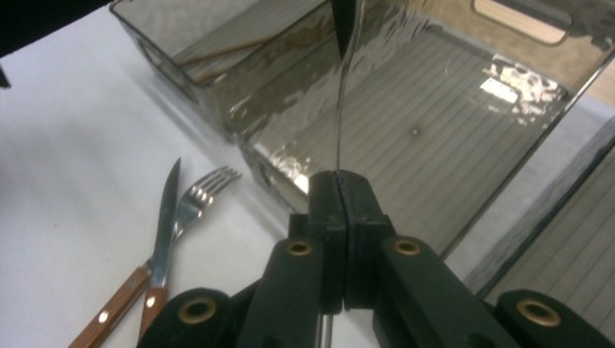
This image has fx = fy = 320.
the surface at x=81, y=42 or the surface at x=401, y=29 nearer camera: The surface at x=401, y=29
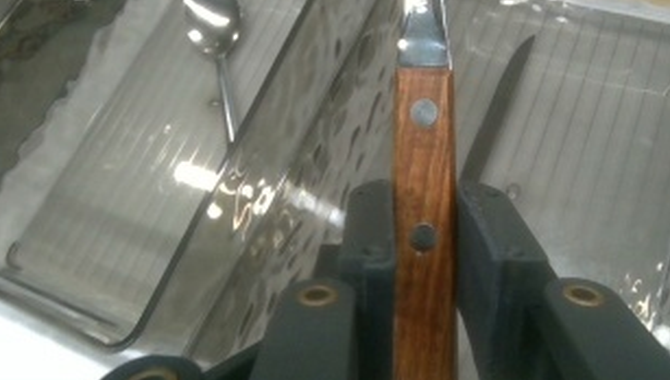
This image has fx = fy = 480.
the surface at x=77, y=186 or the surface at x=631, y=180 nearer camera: The surface at x=631, y=180
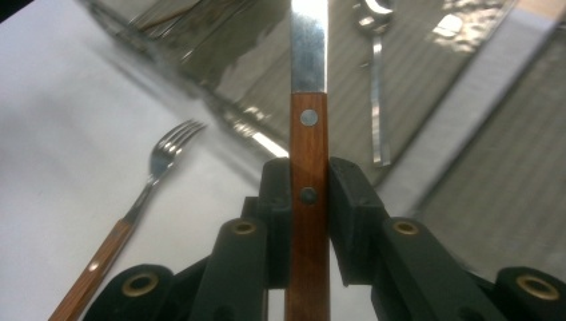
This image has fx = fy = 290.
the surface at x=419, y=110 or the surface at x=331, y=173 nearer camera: The surface at x=331, y=173
